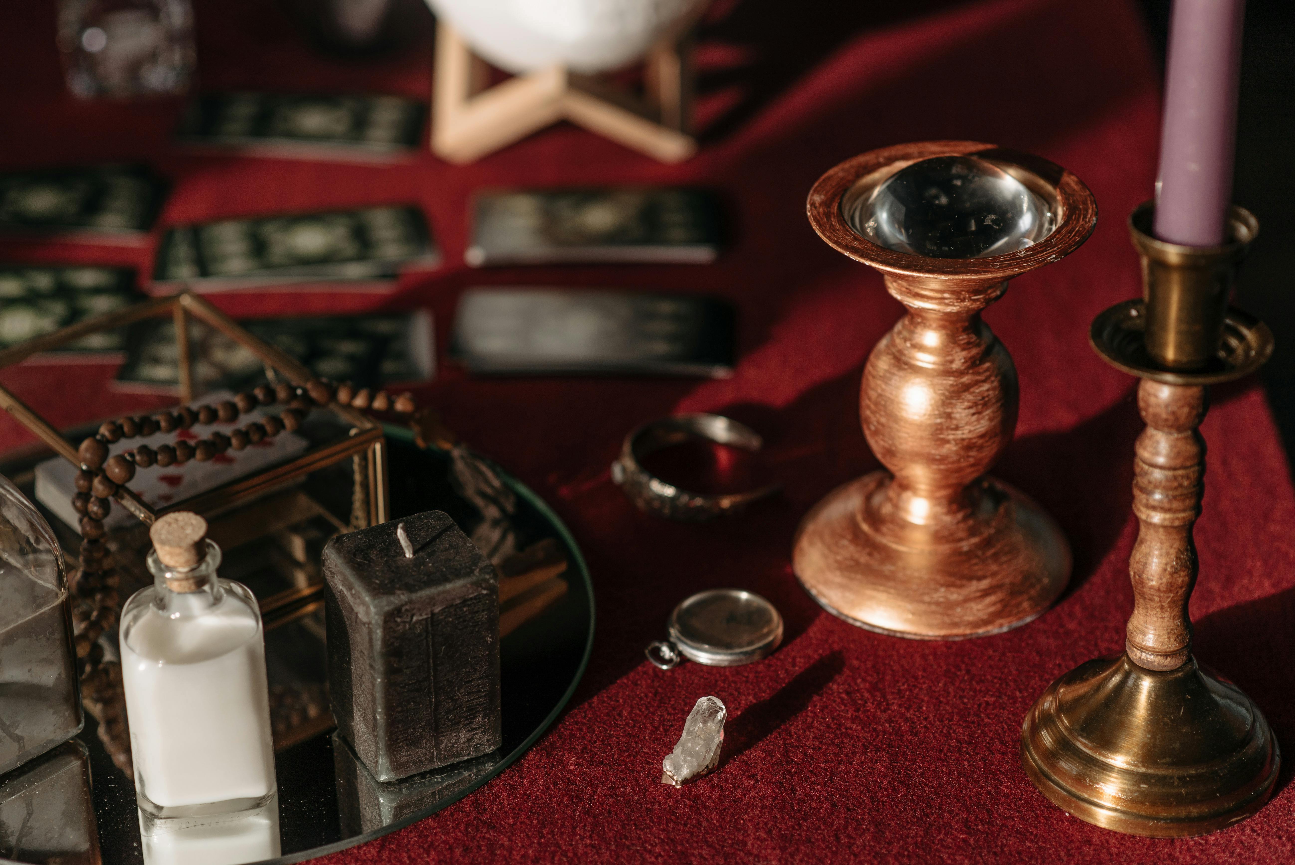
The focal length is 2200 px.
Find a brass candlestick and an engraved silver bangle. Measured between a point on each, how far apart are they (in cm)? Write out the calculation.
Brass candlestick: at (1155, 685), depth ~ 63.2 cm
Engraved silver bangle: at (671, 492), depth ~ 76.6 cm
Difference in the image plane ~ 14.7 cm
Depth difference = 76.6 - 63.2 = 13.4 cm
Distance = sqrt(difference in the image plane**2 + depth difference**2) = sqrt(14.7**2 + 13.4**2) = 19.9 cm
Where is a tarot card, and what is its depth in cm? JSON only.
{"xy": [299, 340], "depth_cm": 88.9}
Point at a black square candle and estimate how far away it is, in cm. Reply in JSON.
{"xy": [412, 645], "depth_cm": 61.4}
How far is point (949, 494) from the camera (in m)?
0.721
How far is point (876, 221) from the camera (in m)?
0.669
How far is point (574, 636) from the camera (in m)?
0.706
